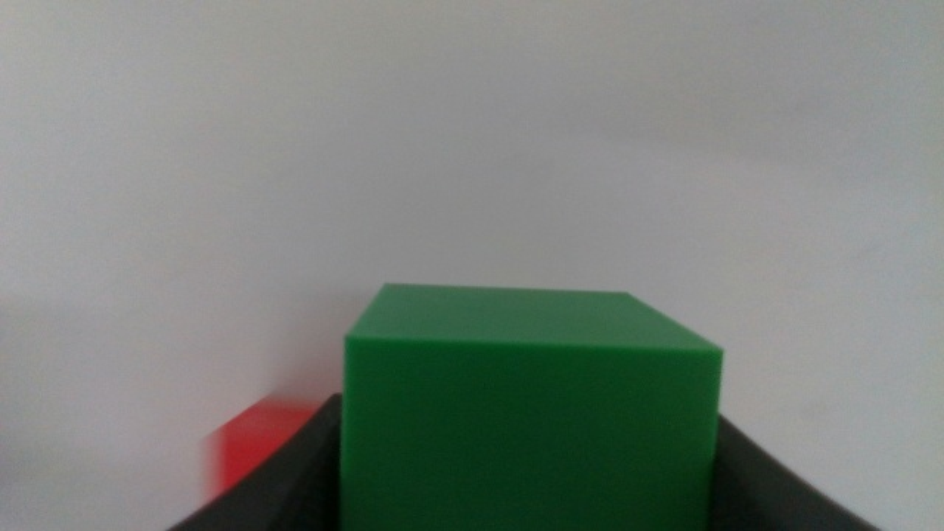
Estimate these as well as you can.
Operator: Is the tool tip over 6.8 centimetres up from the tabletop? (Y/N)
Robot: Y
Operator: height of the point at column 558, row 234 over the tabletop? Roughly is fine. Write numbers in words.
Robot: zero centimetres
